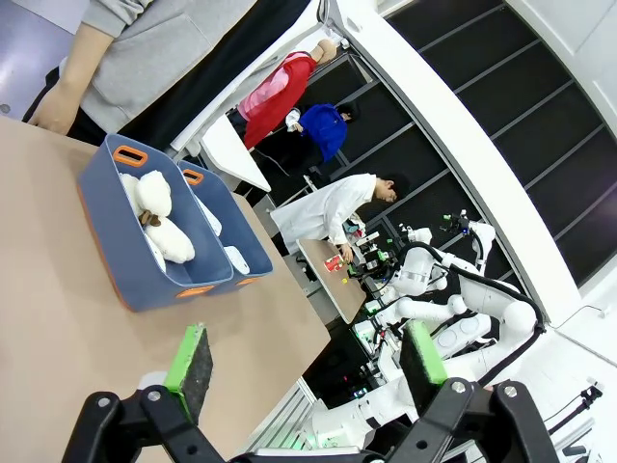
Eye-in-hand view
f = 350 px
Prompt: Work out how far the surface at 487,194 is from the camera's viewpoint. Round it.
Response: Somewhere near 351 cm.

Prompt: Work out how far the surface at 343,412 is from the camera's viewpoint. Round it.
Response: Somewhere near 93 cm.

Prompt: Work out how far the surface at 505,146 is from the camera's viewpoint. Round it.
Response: Somewhere near 350 cm.

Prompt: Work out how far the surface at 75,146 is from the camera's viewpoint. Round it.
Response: Somewhere near 52 cm.

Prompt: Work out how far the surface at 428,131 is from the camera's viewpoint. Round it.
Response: Somewhere near 393 cm.

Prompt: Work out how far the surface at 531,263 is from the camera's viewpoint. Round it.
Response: Somewhere near 322 cm.

